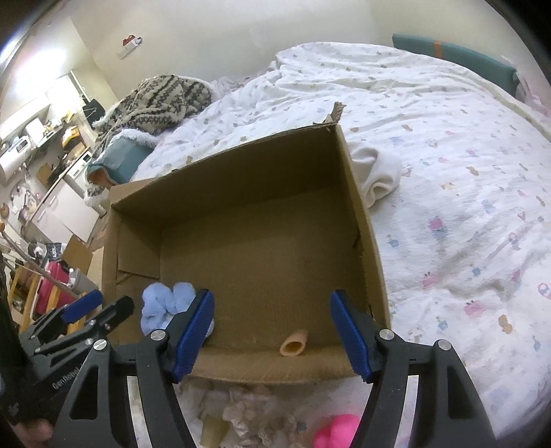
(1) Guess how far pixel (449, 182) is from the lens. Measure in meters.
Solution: 0.223
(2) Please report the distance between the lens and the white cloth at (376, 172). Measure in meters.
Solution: 0.227
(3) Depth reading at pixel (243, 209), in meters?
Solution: 0.271
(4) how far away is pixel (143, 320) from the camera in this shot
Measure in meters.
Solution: 0.203
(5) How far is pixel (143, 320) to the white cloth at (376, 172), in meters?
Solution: 0.332
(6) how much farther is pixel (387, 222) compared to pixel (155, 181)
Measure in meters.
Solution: 0.049
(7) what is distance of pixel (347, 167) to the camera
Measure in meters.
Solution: 0.145
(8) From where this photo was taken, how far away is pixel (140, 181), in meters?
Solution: 0.279
